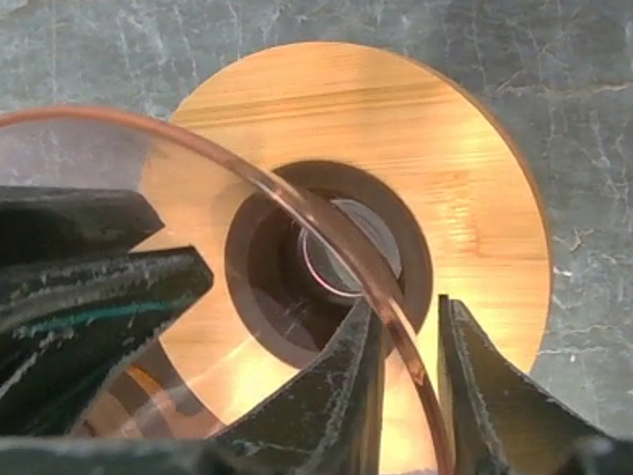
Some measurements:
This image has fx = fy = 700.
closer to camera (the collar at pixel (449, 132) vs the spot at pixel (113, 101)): collar at pixel (449, 132)
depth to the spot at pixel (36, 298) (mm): 128
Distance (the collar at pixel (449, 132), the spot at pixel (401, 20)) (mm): 162
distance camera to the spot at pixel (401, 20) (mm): 311
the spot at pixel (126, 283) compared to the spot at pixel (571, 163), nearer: spot at pixel (126, 283)
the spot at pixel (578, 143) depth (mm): 290
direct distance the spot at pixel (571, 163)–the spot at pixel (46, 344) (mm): 231
